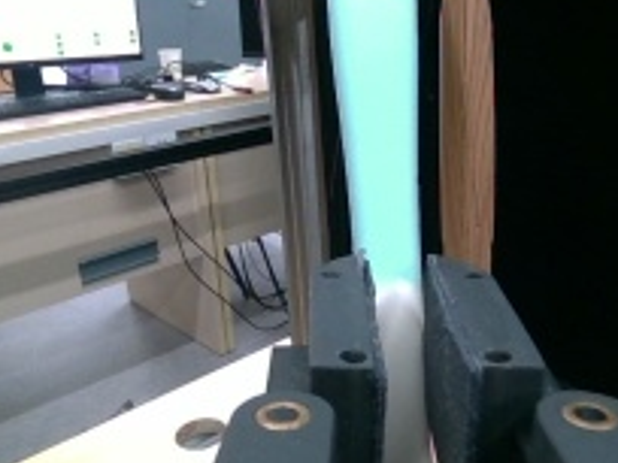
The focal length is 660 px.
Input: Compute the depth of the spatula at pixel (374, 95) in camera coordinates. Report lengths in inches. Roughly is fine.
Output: ~4 in
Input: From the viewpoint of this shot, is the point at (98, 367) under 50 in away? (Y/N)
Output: N
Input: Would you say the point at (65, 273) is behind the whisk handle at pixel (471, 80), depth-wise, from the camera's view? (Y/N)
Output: Y
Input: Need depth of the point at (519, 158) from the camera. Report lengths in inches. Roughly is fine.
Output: ~52 in
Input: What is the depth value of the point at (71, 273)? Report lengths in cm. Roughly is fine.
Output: ~158 cm
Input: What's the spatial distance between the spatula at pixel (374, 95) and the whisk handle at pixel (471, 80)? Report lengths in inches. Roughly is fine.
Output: ~5 in
